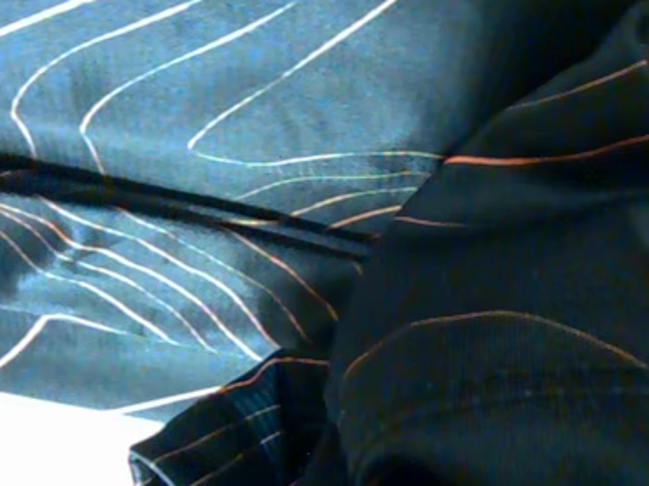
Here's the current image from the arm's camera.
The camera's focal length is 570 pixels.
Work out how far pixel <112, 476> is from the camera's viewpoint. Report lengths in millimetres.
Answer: About 194 mm.
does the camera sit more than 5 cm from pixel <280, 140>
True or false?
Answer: True.
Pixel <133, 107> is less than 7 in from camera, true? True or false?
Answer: True.
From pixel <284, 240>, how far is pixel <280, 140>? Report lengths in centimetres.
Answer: Estimated: 2.5 cm.
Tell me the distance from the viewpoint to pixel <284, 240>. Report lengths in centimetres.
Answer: About 13.3 cm from the camera.
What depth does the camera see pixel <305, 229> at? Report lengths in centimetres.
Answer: Roughly 13.2 cm.
